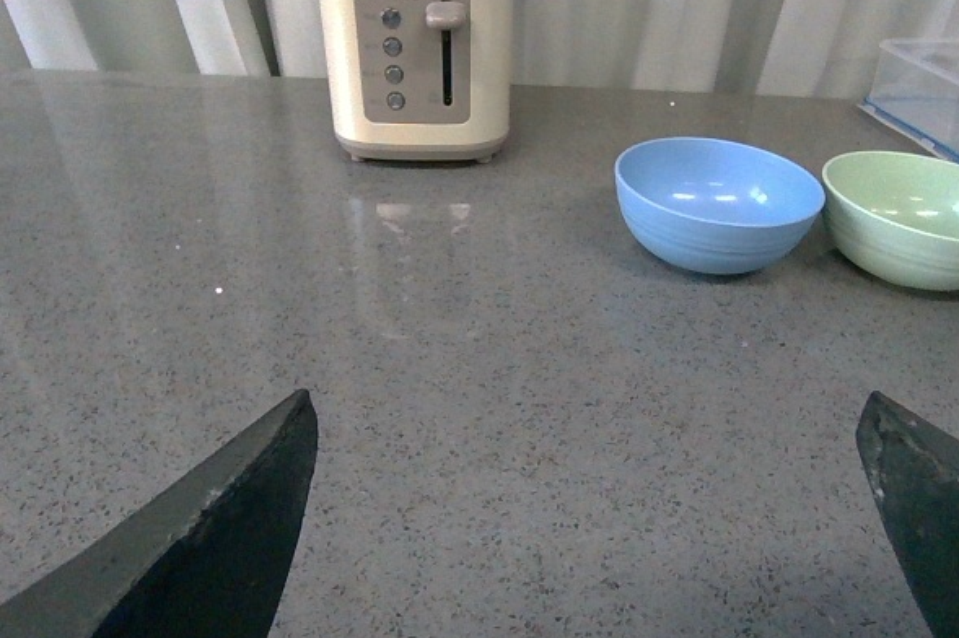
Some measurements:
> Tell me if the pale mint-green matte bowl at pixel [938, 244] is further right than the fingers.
yes
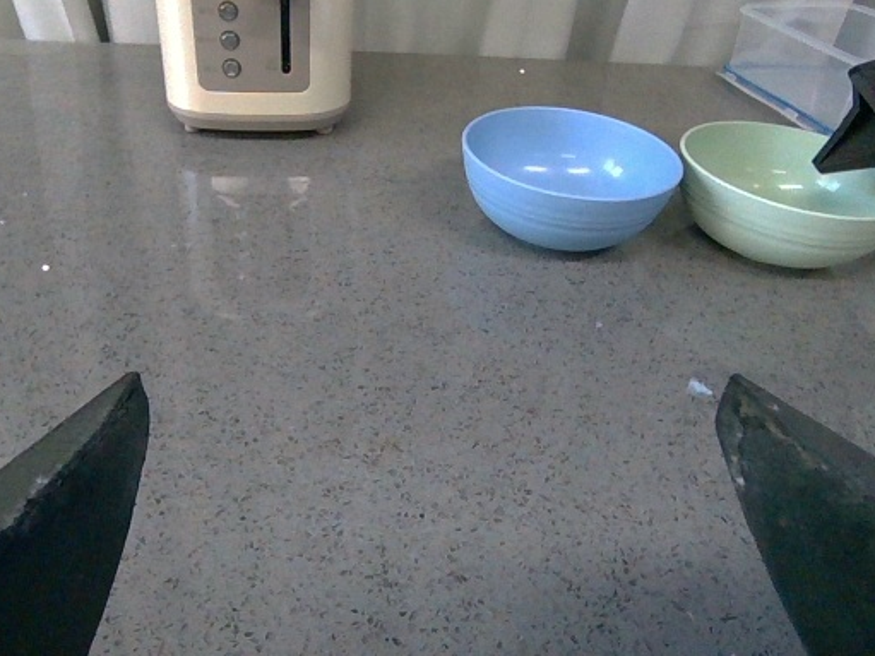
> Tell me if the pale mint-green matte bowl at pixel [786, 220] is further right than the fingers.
yes
